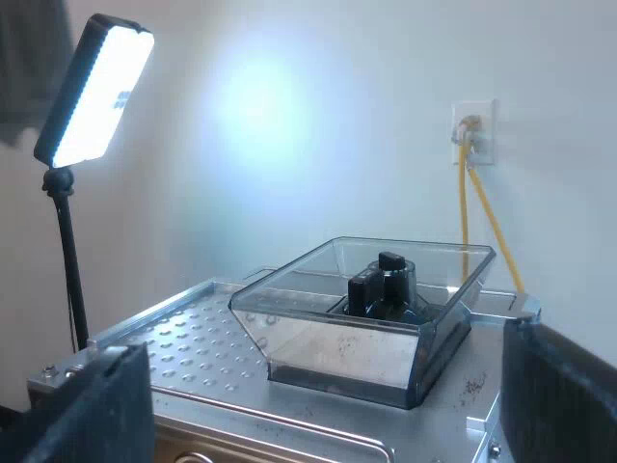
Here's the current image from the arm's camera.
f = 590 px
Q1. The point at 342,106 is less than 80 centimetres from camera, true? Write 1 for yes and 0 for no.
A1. 0

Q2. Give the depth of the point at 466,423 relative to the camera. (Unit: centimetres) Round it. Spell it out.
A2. thirty-one centimetres

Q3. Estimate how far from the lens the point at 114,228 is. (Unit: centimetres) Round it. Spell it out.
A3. one hundred sixty-nine centimetres

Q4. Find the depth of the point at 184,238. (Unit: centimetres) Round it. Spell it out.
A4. one hundred fifty-six centimetres

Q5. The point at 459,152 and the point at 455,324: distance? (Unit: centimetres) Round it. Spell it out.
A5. eighty-one centimetres

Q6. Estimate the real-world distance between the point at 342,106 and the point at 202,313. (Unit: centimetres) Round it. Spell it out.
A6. eighty-six centimetres

